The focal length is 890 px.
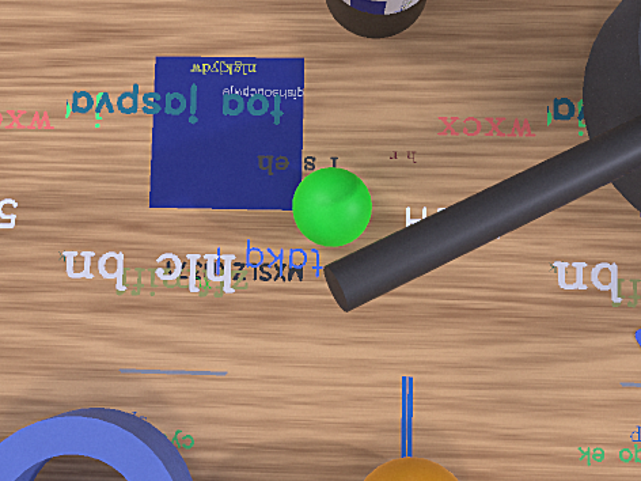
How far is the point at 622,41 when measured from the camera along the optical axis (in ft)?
1.438

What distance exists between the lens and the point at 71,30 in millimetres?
510

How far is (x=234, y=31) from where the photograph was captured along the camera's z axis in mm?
510

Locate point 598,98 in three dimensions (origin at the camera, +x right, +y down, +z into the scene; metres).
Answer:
(0.147, -0.075, 0.477)

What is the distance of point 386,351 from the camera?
0.493 meters

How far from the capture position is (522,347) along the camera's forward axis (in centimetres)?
49.4

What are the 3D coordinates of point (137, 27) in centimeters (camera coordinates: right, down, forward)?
(-10.6, -12.4, 51.0)

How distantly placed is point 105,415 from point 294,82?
21.1 cm

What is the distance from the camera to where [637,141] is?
40.6 centimetres

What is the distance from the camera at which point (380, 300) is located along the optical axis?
0.496m

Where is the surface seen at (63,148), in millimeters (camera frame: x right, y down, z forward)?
(-148, -53, 503)

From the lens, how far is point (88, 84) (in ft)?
1.662

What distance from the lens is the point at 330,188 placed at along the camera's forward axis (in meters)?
0.459
